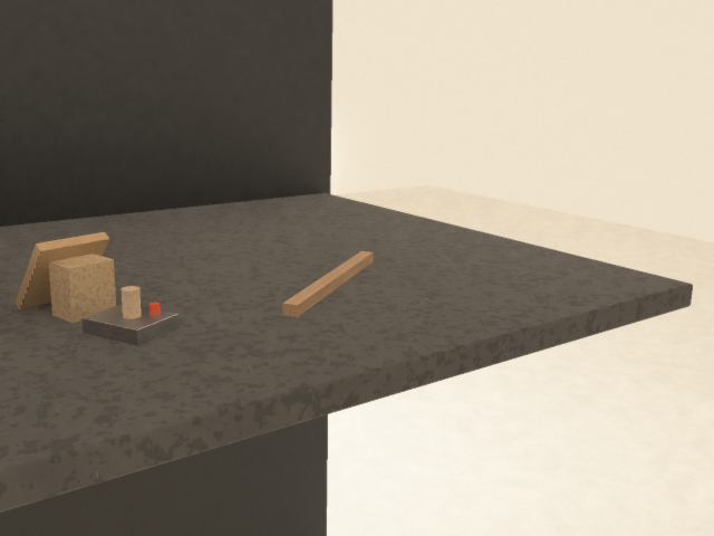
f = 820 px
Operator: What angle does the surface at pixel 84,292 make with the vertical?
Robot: 0°
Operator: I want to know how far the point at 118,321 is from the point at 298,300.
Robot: 0.185 meters
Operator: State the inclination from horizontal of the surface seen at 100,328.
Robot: 89°
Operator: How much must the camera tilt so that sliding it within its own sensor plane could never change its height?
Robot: 75°
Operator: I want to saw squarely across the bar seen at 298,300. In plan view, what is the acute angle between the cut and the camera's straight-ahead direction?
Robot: 71°
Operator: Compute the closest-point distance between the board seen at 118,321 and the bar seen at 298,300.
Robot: 0.110 meters
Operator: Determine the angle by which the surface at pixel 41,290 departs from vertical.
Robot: 36°
